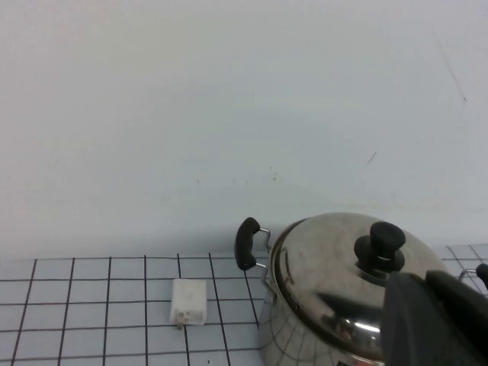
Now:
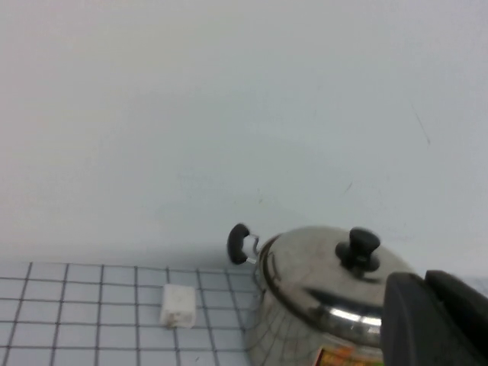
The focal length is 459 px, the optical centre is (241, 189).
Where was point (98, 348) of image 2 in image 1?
[105, 356]
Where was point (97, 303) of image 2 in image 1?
[105, 302]
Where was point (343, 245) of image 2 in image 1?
[364, 241]
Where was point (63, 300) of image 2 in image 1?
[69, 302]
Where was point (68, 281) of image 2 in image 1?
[74, 279]
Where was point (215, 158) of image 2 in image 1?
[220, 141]
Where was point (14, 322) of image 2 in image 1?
[18, 331]
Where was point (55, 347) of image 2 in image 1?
[60, 357]
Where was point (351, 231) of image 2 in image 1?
[372, 227]
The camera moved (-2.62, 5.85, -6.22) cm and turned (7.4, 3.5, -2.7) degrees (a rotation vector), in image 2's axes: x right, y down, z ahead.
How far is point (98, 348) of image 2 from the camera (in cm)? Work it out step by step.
Same point in image 1: (105, 356)
Lens distortion: small
Corrected for the turn = (105, 356) rotated by (-7.4, -3.5, 2.7) degrees = (55, 423)
Parallax in y = 423 - 348 = 75 px
Pixels from centre = 423 - 189 = 234 px
Depth = (focal length * move down - pixels from centre * move ahead) / parallax = (459 * 5.85 - 234 * (-6.22)) / 75 = (2685.15 - (-1455.48)) / 75 = 4140.63 / 75 = 55.2 cm
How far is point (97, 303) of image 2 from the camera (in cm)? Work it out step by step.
Same point in image 1: (105, 302)
Lens distortion: small
Corrected for the turn = (105, 302) rotated by (-7.4, -3.5, 2.7) degrees = (61, 363)
Parallax in y = 363 - 303 = 60 px
Pixels from centre = 363 - 189 = 174 px
Depth = (focal length * move down - pixels from centre * move ahead) / parallax = (459 * 5.85 - 174 * (-6.22)) / 60 = (2685.15 - (-1082.28)) / 60 = 3767.43 / 60 = 62.8 cm
